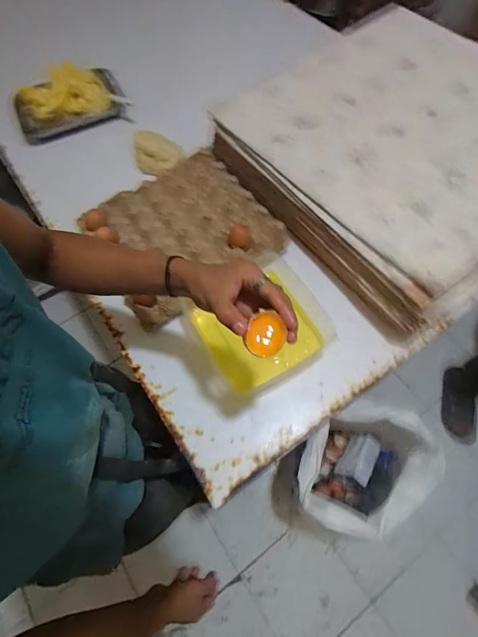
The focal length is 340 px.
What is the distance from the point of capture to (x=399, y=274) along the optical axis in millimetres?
522

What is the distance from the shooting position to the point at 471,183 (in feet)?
1.903

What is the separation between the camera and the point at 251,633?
40.70 inches

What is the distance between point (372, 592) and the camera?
3.428 feet

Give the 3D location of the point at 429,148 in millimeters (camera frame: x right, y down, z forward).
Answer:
(343, -307, 615)

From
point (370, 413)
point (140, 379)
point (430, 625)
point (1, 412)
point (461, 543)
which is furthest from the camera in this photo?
point (461, 543)

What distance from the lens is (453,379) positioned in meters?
1.287

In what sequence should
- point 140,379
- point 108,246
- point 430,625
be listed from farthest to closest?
point 430,625
point 140,379
point 108,246

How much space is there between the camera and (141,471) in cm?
54.9

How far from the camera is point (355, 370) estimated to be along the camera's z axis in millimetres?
572

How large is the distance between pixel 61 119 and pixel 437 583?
5.621ft

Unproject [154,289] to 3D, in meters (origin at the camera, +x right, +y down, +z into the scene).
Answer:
(-0.101, -0.035, 0.407)

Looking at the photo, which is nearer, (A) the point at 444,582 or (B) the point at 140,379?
(B) the point at 140,379

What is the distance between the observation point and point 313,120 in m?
0.675

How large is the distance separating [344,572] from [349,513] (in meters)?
0.475

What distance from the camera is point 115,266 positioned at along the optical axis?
0.407 metres

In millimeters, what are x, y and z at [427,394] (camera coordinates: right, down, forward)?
(720, 292, 1304)

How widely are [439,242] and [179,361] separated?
45.9 centimetres

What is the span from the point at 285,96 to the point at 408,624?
1.502 meters

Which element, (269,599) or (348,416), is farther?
(269,599)

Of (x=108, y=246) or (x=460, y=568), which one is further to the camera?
(x=460, y=568)

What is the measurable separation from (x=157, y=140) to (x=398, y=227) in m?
0.540

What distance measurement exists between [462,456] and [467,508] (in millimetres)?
174
